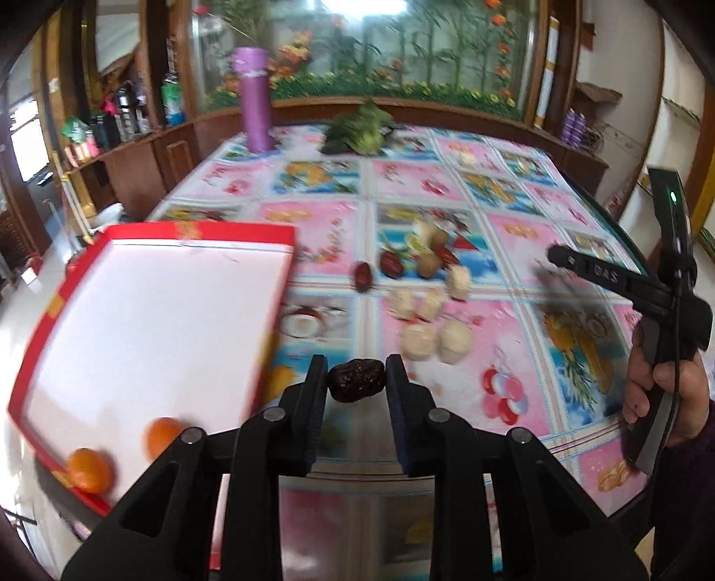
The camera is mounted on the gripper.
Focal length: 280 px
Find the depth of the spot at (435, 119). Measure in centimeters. 109.5 centimeters.
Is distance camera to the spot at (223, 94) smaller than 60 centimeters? No.
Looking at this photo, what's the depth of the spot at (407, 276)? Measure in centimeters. 24.0 centimeters.
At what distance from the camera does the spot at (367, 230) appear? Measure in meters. 0.285 meters.
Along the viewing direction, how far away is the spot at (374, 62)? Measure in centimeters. 96.8 centimeters.
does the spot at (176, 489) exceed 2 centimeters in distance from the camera Yes.
